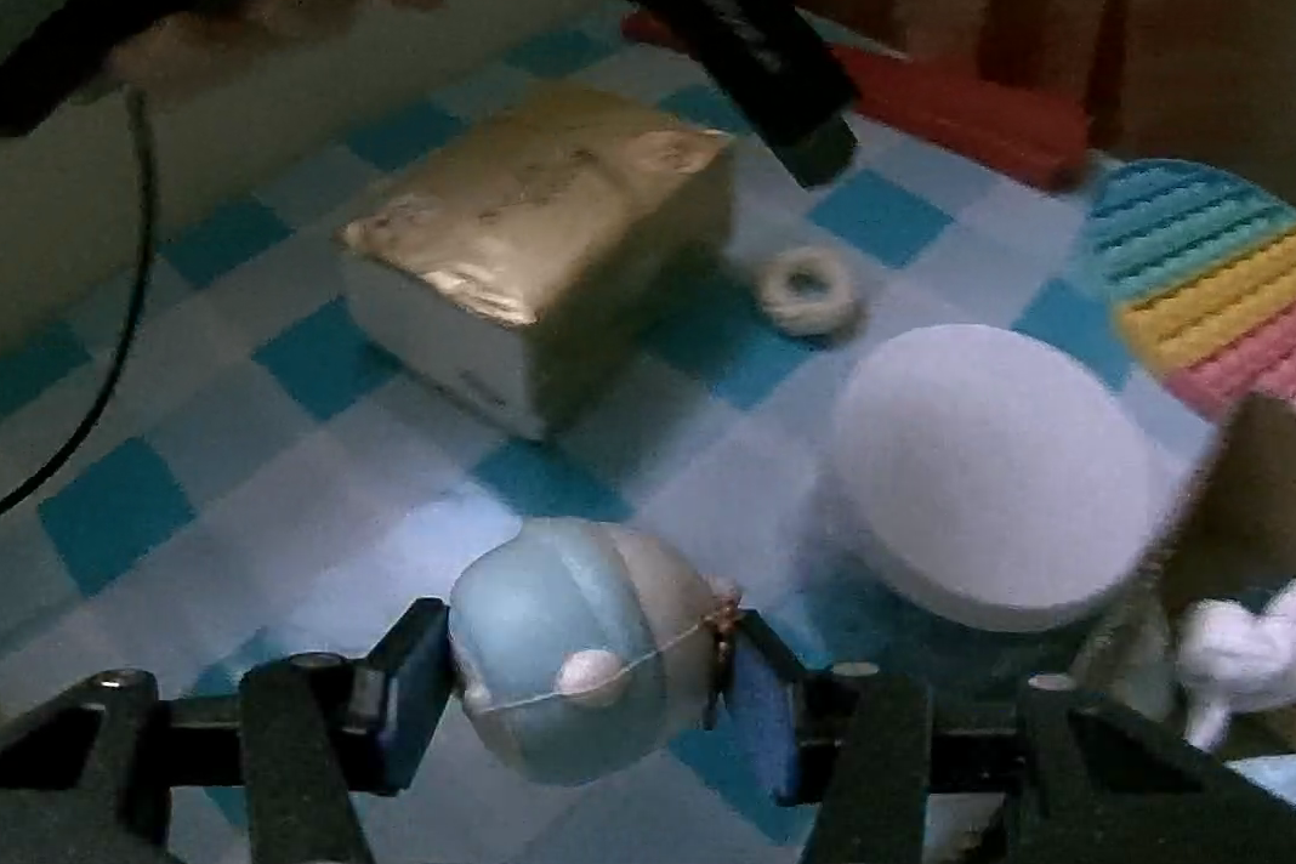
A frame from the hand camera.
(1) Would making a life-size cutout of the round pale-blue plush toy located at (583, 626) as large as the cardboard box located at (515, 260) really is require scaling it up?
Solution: yes
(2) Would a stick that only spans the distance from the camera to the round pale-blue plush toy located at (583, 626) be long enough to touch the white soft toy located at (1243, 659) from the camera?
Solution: no
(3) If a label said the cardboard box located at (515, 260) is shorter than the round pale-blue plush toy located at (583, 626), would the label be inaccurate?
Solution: yes
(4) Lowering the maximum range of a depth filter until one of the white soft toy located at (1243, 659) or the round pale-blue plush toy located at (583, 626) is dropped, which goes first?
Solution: the white soft toy
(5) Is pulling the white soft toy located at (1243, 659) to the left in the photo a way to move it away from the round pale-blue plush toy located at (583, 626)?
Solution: no
